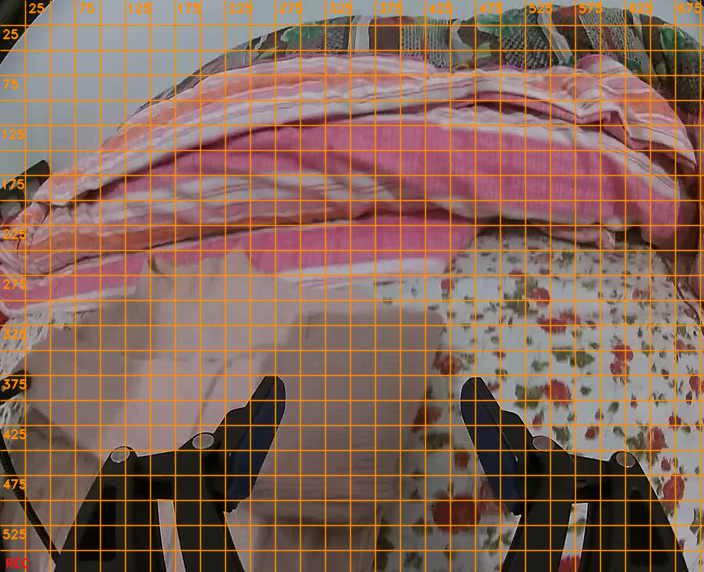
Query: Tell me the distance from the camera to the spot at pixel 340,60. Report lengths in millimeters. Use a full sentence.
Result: The spot at pixel 340,60 appears at a camera distance of 286 mm.
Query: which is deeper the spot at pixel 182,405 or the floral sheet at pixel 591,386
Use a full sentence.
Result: Seen from the camera, of the spot at pixel 182,405 and the floral sheet at pixel 591,386 the further one is the spot at pixel 182,405.
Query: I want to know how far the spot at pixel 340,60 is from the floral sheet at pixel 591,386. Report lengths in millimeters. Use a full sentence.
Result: The spot at pixel 340,60 and the floral sheet at pixel 591,386 sit about 393 mm from each other.
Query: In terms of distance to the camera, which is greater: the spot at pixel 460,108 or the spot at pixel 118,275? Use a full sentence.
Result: Of the pair the spot at pixel 460,108 and the spot at pixel 118,275, the one farther out is the spot at pixel 118,275.
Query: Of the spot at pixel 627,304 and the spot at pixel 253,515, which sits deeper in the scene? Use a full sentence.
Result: Measured from the camera, the farther of the spot at pixel 627,304 and the spot at pixel 253,515 is the spot at pixel 627,304.
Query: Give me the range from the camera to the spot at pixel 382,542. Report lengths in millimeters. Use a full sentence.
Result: The spot at pixel 382,542 lies at roughly 98 mm from the camera.
